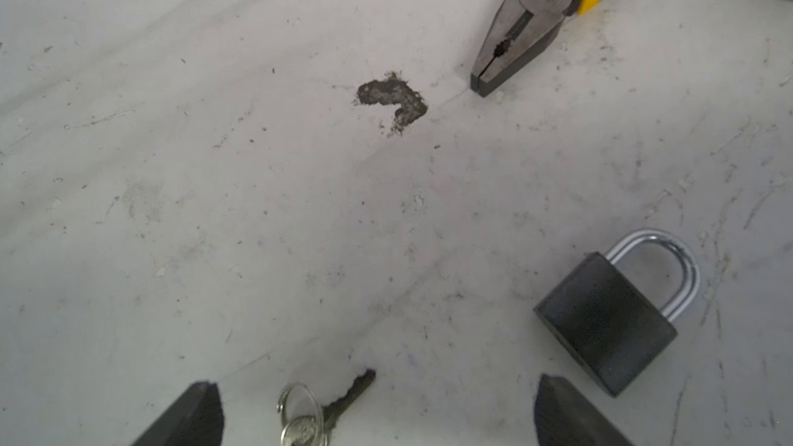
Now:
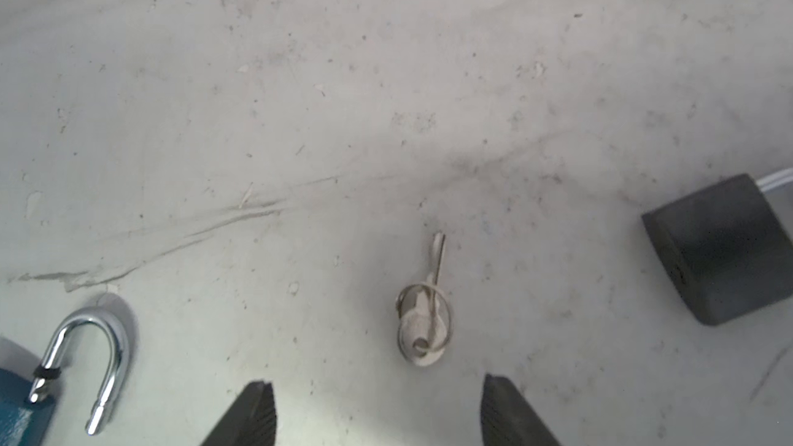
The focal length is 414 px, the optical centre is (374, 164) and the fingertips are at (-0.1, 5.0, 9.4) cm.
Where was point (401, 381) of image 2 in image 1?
out of view
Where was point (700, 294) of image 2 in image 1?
[594, 370]
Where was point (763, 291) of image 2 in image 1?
[641, 350]
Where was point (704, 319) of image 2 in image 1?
[609, 391]
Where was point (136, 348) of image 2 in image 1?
out of view
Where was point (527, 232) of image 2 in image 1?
[447, 354]
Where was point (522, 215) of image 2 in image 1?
[438, 339]
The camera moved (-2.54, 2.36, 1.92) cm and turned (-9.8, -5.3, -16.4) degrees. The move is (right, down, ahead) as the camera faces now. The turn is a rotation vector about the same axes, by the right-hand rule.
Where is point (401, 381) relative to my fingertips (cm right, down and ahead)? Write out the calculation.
In image 1: out of view, so can't triangulate
Depth ≈ 13.4 cm
Right of the camera ≈ 0.9 cm
Down from the camera ≈ 6.6 cm
From the fingertips = (right, down, depth) - fingertips = (0.9, 6.6, 13.4) - (-0.1, 5.0, 9.4) = (1.0, 1.6, 4.0) cm
If I closed now, would that point be between the fingertips? no
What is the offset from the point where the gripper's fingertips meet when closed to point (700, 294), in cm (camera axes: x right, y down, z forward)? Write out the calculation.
In image 1: (594, 370)
Lens distortion: small
Without the rotation = (594, 370) rotated by (9.8, 5.3, 16.4) degrees = (569, 351)
Disparity in x = 569 - 700 = -131 px
Pixels from centre = 569 - 374 = 195 px
Depth = (focal length * move right - pixels from centre * move ahead) / disparity = (414 * (-2.54) - 195 * 1.92) / (-131) = (-1051.56 - 374.4) / (-131) = -1425.96 / (-131) = 10.9 cm
Right of the camera ≈ 8.6 cm
Down from the camera ≈ 3.2 cm
From the fingertips = (right, down, depth) - fingertips = (8.6, 3.2, 10.9) - (-0.1, 5.0, 9.4) = (8.7, -1.8, 1.5) cm
If I closed now, would that point be between the fingertips? no
